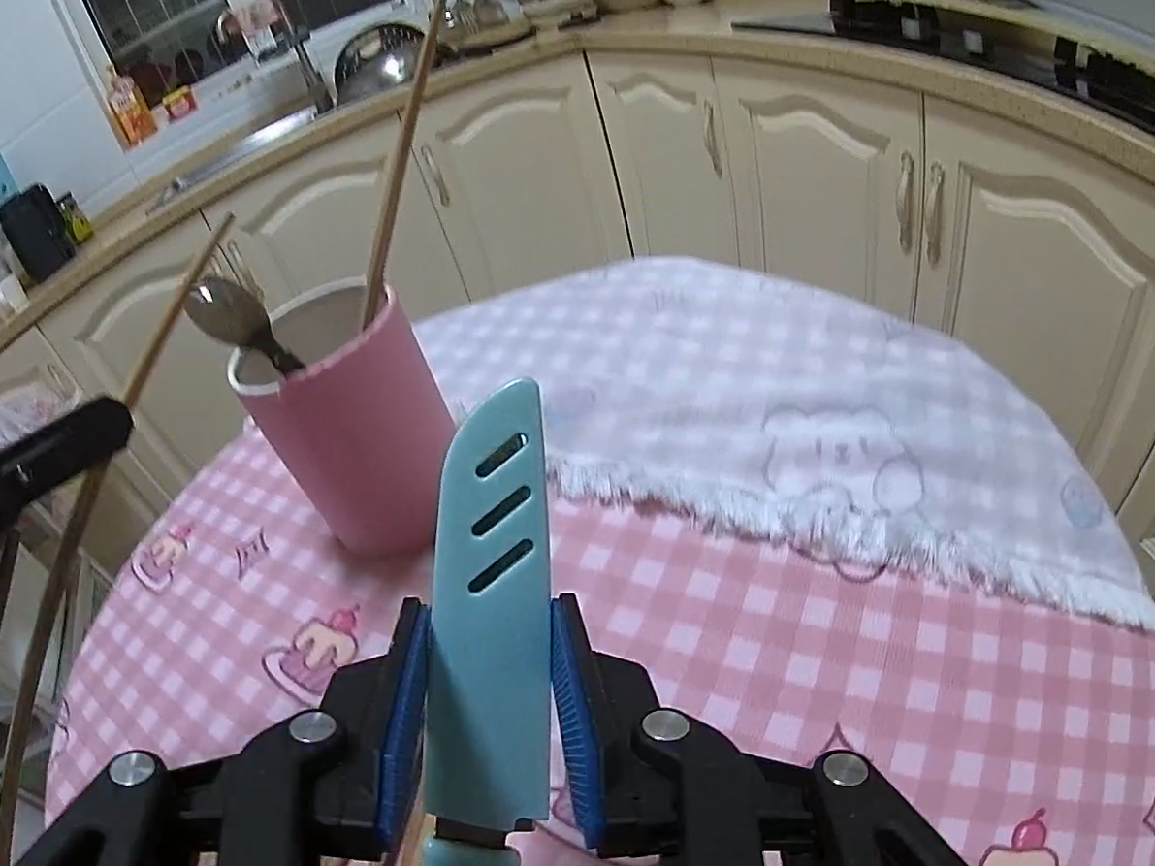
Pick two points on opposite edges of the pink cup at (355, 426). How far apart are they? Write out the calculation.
Real size ~ 7.5 cm
Opposite edges: (289, 471), (432, 375)
Size in the image = sqrt((432 - 289)**2 + (471 - 375)**2) = 172 px
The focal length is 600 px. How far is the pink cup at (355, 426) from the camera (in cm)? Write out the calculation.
Distance = focal length * real size / size in the image = 600 * 7.5 / 172 = 26.2 cm
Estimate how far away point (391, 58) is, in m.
1.100
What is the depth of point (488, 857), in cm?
9.9
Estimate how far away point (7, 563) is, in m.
0.765
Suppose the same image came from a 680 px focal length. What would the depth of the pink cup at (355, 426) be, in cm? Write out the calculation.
Distance = focal length * real size / size in the image = 680 * 7.5 / 172 = 29.7 cm
